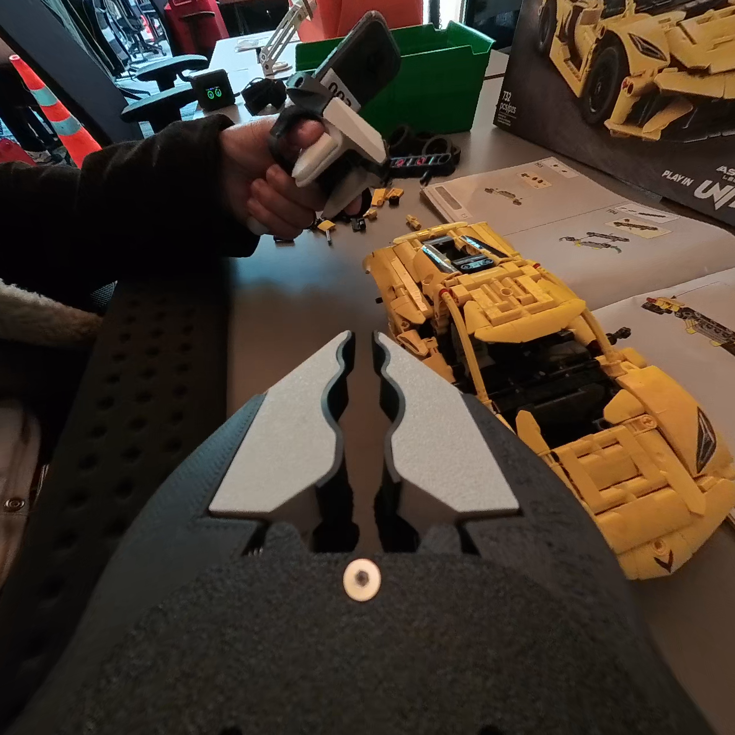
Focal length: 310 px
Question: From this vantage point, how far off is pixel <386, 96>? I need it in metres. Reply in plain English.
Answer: Pixel <386, 96> has a depth from the camera of 0.454 m.

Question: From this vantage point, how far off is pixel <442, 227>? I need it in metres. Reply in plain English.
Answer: Pixel <442, 227> has a depth from the camera of 0.263 m.

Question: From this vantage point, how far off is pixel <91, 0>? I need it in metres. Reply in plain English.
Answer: Pixel <91, 0> has a depth from the camera of 2.688 m.

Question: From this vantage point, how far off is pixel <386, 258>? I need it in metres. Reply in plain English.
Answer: Pixel <386, 258> has a depth from the camera of 0.250 m.

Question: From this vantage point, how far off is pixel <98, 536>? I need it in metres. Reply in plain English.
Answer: Pixel <98, 536> has a depth from the camera of 0.164 m.

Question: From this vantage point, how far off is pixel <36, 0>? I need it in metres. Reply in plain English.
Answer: Pixel <36, 0> has a depth from the camera of 0.817 m.

